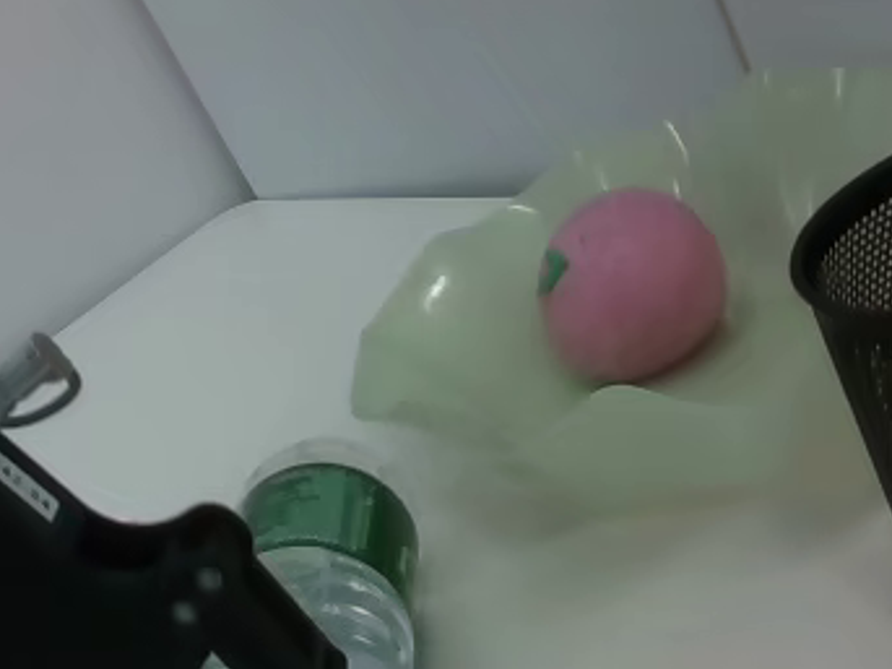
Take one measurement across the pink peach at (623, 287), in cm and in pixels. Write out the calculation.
Physical size ~ 6.2 cm
Edge pixels: (539, 287), (726, 287)
Size in the image = 726 - 539 = 187 px
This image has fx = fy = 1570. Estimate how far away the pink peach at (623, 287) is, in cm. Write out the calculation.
Distance = focal length * physical size / size in the image = 1570 * 6.2 / 187 = 52.1 cm
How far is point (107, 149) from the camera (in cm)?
94.2
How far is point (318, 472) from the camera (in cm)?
46.1
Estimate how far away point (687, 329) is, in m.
0.523
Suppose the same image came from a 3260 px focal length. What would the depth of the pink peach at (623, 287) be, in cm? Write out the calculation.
Distance = focal length * physical size / size in the image = 3260 * 6.2 / 187 = 108.1 cm
